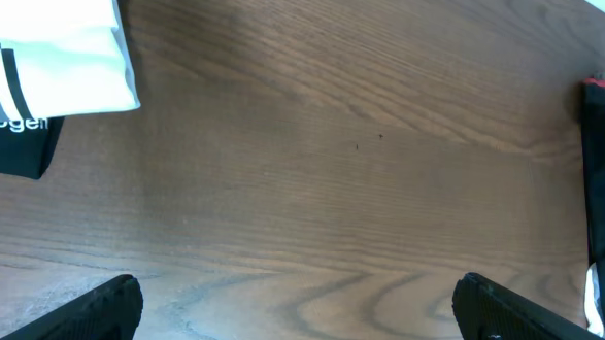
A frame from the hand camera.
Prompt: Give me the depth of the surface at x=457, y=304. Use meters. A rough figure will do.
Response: 0.10 m or so.

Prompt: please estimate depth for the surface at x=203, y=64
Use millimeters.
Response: 322 mm from the camera.

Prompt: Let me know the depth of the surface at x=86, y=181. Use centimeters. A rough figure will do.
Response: Approximately 27 cm.

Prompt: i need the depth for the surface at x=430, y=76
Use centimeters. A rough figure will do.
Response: It's 45 cm away.

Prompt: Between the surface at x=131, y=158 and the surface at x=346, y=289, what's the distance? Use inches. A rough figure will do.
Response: Straight line: 10 in.

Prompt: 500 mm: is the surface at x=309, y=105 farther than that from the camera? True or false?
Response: False.

